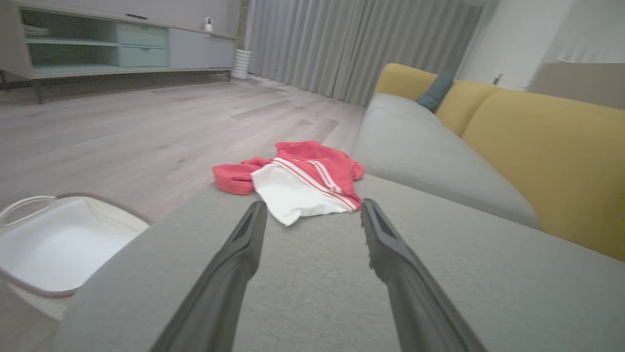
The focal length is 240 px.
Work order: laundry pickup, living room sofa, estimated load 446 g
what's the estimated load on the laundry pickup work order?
446 g
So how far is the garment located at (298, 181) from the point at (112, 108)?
5.5 ft
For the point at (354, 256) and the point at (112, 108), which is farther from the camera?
The point at (112, 108)
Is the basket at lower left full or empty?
looks empty
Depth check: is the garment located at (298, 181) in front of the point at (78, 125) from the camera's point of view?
Yes
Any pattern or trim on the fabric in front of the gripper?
Yes, the red part has thin white stripes running along it.
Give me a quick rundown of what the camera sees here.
A two-finger gripper is pointed at a red and white piece of fabric lying on a grey upholstered seat. A sofa with yellow backrests runs along the right, and a white basket sits at lower left. Behind are a wood-look floor, a low cabinet and grey curtains.
